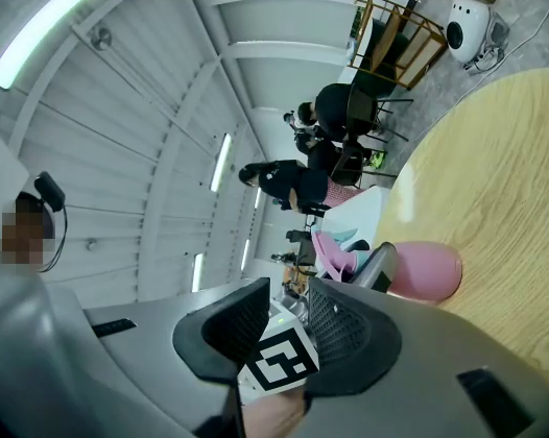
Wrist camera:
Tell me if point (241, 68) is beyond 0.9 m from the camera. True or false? True.
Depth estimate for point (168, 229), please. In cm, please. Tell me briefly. The depth of point (168, 229) is 217.3 cm.
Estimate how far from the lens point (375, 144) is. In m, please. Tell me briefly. The camera sees point (375, 144) at a depth of 1.720 m.
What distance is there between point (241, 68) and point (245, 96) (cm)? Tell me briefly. Taking depth into account, point (241, 68) and point (245, 96) are 64.9 cm apart.
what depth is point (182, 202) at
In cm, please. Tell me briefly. Point (182, 202) is at a depth of 235.1 cm.
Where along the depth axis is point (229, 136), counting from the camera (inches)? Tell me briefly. Along the camera's viewing axis, point (229, 136) is 103.0 in out.
